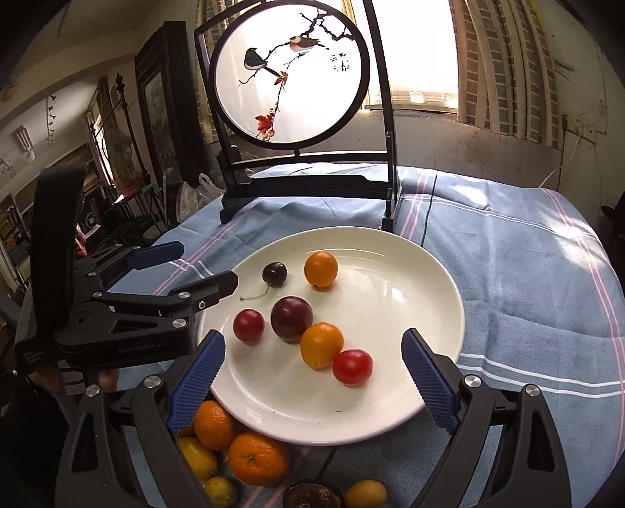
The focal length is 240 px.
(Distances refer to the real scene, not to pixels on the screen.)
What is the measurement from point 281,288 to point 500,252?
308 millimetres

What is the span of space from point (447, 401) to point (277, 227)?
384 millimetres

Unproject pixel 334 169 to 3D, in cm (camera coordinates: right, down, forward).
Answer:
(5.3, -24.6, 57.8)

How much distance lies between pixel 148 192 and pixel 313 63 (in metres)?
2.078

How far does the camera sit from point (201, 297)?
5.25 inches

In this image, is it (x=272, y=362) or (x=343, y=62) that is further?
(x=343, y=62)

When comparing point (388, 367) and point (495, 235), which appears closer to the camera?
point (388, 367)

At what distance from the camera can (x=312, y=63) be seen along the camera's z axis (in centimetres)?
28.3

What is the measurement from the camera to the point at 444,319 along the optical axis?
190 mm

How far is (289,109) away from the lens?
0.349 meters

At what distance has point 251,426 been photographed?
5.34 inches

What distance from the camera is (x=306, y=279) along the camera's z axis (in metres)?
0.288

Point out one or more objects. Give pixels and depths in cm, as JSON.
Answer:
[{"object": "white plate", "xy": [410, 273], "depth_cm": 25.2}, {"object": "dark cherry", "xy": [274, 272], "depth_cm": 27.5}, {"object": "dark plum", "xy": [291, 319], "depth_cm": 20.6}, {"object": "dark-framed round bird screen", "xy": [291, 74], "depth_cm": 30.4}]

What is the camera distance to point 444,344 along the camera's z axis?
171 mm

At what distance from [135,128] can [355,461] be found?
237.1cm

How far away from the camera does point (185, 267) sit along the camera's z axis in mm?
367

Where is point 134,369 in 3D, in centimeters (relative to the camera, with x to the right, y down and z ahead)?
(-22.1, 12.7, 21.4)

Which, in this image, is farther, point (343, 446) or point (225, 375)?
point (225, 375)
